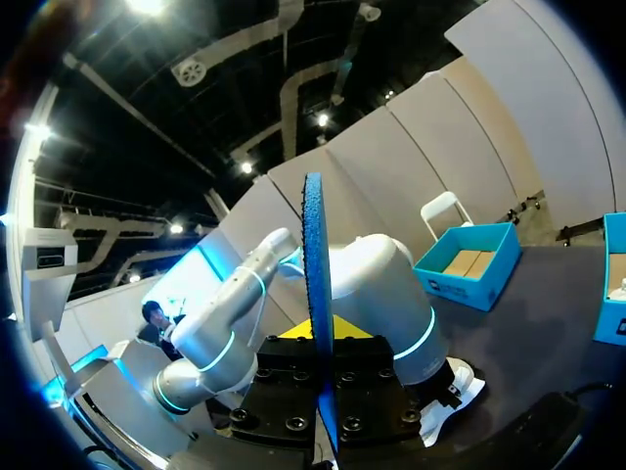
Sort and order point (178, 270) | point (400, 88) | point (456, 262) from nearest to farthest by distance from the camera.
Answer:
point (456, 262) → point (178, 270) → point (400, 88)

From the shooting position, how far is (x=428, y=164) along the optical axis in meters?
1.864

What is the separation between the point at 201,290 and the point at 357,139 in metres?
2.180

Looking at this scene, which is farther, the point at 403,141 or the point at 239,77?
the point at 239,77

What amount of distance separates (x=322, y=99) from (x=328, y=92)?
10.15 inches

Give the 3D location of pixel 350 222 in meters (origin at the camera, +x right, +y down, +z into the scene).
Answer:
(0.223, -0.169, 1.905)

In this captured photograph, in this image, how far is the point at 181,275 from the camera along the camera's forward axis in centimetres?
165.5

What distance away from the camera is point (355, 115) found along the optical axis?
16.330ft

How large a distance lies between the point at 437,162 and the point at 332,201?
1.203 m

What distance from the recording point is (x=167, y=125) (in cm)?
255.1

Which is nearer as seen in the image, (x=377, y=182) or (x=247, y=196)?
(x=247, y=196)

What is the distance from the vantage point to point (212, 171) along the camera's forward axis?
478.9 centimetres

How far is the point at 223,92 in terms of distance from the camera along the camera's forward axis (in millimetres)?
2894

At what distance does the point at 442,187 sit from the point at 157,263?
22.449 feet

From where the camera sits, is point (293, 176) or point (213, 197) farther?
point (213, 197)

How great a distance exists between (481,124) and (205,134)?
502.3 centimetres

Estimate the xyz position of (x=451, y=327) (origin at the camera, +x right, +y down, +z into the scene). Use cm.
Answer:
(42.1, 29.3, 56.0)

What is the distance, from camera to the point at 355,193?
6.583 ft

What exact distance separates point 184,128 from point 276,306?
153.24 inches

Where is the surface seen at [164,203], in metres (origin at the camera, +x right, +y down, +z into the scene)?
(-4.427, -1.030, 4.285)

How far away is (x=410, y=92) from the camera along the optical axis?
1625mm

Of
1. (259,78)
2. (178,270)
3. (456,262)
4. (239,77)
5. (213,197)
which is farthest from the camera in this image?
(213,197)

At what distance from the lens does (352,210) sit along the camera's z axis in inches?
76.56
